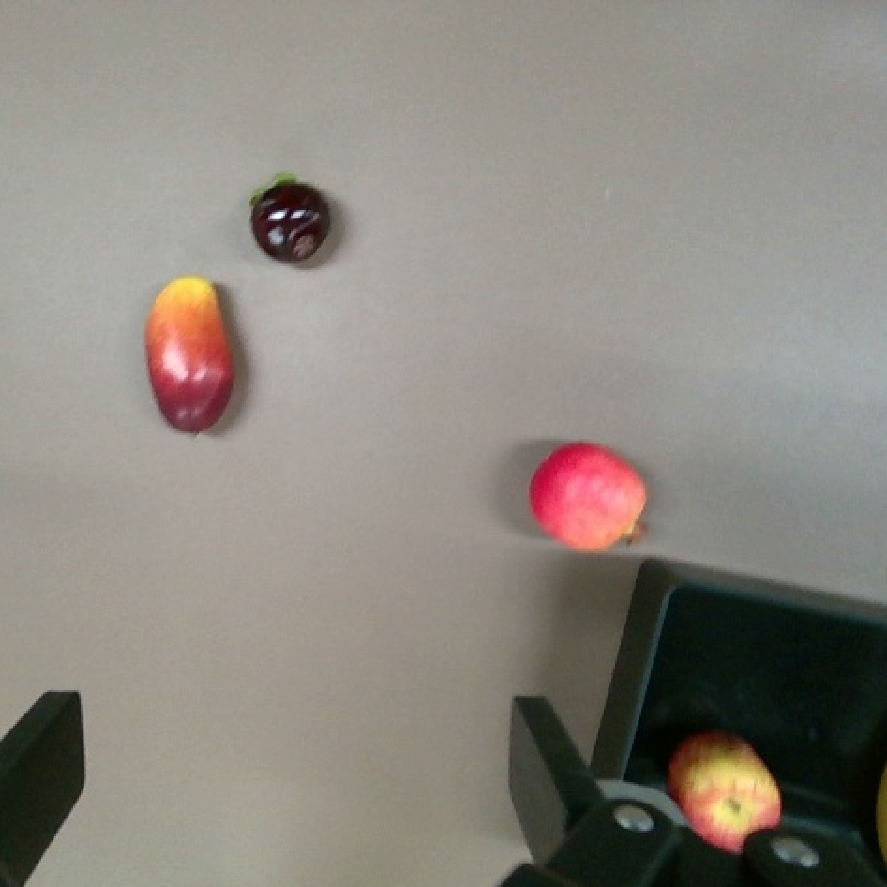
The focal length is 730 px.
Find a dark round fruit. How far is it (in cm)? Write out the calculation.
Pixel: (289, 224)
Endpoints: (261, 248), (318, 191)
Size in pixels = √((318 - 261)² + (248 - 191)²) = 81 px
True size ≈ 5.9 cm
Distance from the camera = focal length × true size / size in pixels = 730 × 5.9 / 81 = 53.2 cm
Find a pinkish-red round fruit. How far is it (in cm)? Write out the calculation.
Pixel: (587, 496)
Endpoints: (529, 496), (647, 496)
Size in pixels = 647 - 529 = 118 px
True size ≈ 8.0 cm
Distance from the camera = focal length × true size / size in pixels = 730 × 8.0 / 118 = 49.5 cm
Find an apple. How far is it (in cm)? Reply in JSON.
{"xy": [722, 788], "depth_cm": 49.9}
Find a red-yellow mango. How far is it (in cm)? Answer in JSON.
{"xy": [188, 351], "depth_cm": 55.0}
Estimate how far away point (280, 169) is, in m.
0.576
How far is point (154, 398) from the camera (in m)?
0.573
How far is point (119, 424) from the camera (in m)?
0.624
